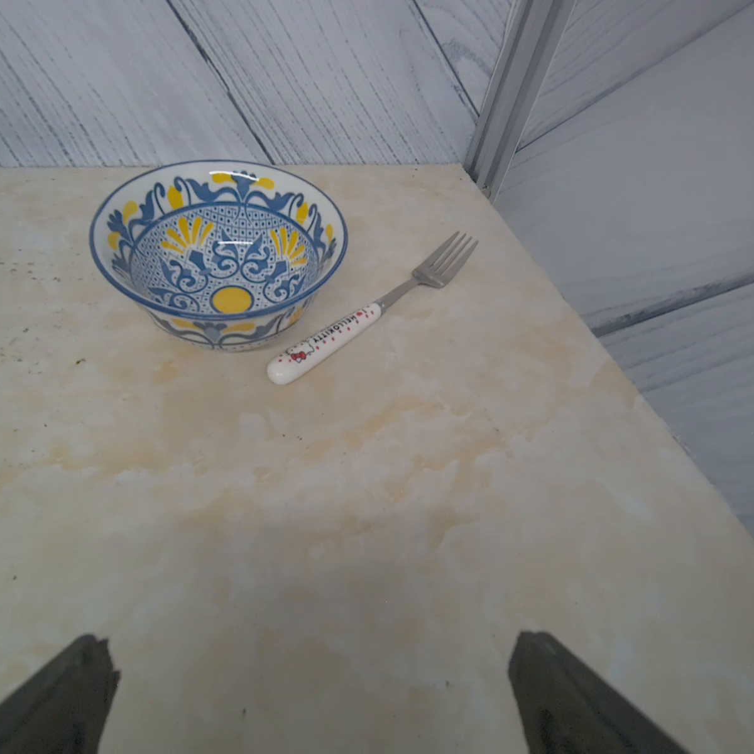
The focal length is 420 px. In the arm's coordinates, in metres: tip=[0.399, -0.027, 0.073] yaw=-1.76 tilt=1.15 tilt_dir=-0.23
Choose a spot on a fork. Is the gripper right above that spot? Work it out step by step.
Fork: pixel (443, 262)
Going straight down, the gripper lands at: (303, 676)
Gap right in the picture ≈ 0.090 m
Gap up in the picture ≈ 0.226 m
Picture right, in the arm's axes = (cos(yaw), sin(yaw)) = (cos(-1.76), sin(-1.76)) = (-0.188, -0.982)
Picture up, in the arm's axes = (-sin(yaw), cos(yaw)) = (0.982, -0.188)
Move = gap right × picture right + gap up × picture up = 0.090 × (-0.188, -0.982) + 0.226 × (0.982, -0.188) = (0.205, -0.131) m
Target = tip + move = (0.399, -0.027) + (0.205, -0.131) = (0.604, -0.158) m
Length of the move = √(0.205² + (-0.131)²) = 0.243 m
Lined up (within 0.02 m)? 0.243 ≥ 0.02, so no
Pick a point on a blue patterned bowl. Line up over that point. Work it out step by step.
Blue patterned bowl: pixel (217, 239)
Going straight down, the gripper lands at: (303, 676)
Gap right in the picture ≈ -0.055 m
Gap up in the picture ≈ 0.193 m
Picture right, in the arm's axes = (cos(yaw), sin(yaw)) = (cos(-1.76), sin(-1.76)) = (-0.188, -0.982)
Picture up, in the arm's axes = (-sin(yaw), cos(yaw)) = (0.982, -0.188)
Move = gap right × picture right + gap up × picture up = -0.055 × (-0.188, -0.982) + 0.193 × (0.982, -0.188) = (0.200, 0.018) m
Target = tip + move = (0.399, -0.027) + (0.200, 0.018) = (0.599, -0.009) m
Length of the move = √(0.200² + 0.018²) = 0.201 m
Lined up already (within 0.02 m)? 0.201 ≥ 0.02, so no
